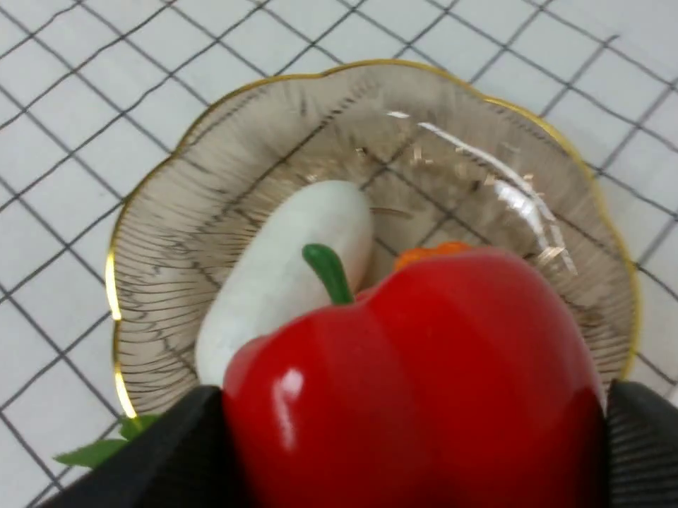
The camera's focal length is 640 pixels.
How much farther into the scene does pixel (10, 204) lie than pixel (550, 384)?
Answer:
Approximately 22.2 centimeters.
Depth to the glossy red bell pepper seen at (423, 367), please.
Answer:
Approximately 9.7 centimeters.
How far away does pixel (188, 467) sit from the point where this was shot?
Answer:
Approximately 9.3 centimeters.
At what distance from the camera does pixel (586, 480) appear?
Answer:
Approximately 10.3 centimeters.
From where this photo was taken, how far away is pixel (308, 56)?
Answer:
Approximately 36.3 centimeters.
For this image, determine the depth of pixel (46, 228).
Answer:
Approximately 31.7 centimeters.
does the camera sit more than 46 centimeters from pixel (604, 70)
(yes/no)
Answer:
No.
